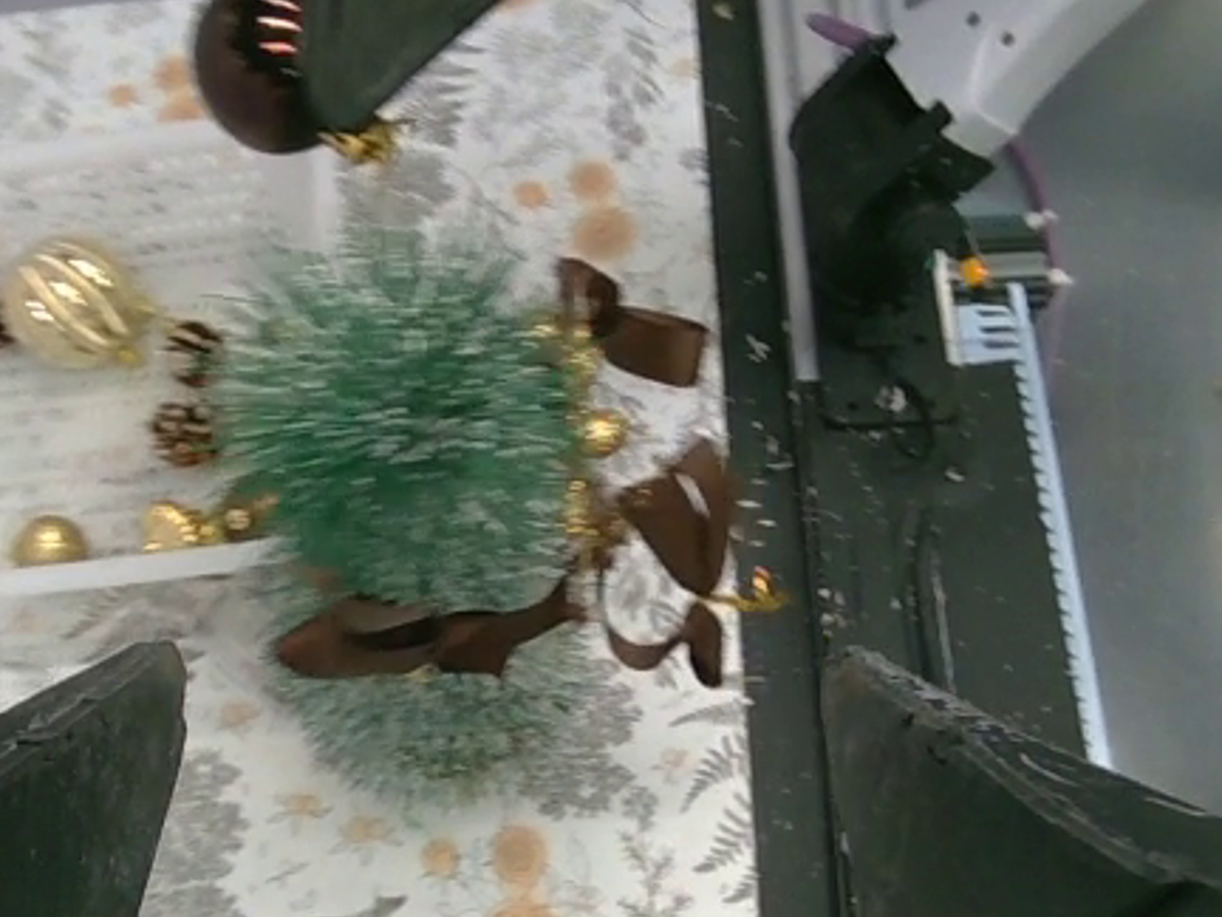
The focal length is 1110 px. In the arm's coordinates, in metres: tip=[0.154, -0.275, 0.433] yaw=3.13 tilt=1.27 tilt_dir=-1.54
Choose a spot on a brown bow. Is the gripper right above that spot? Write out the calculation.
Brown bow: pixel (660, 349)
Where the gripper would land: (616, 913)
Gap right in the image ≈ 0.028 m
Gap up in the image ≈ 0.160 m
Image right, in the arm's axes = (cos(yaw), sin(yaw)) = (cos(3.13), sin(3.13)) = (-1.000, 0.012)
Image up, in the arm's axes = (-sin(yaw), cos(yaw)) = (-0.012, -1.000)
Move = gap right × image right + gap up × image up = 0.028 × (-1.000, 0.012) + 0.160 × (-0.012, -1.000) = (-0.030, -0.160) m
Target = tip + move = (0.154, -0.275) + (-0.030, -0.160) = (0.124, -0.435) m
Length of the move = √((-0.030)² + (-0.160)²) = 0.163 m
Lined up (within 0.02 m)? 0.163 ≥ 0.02, so no
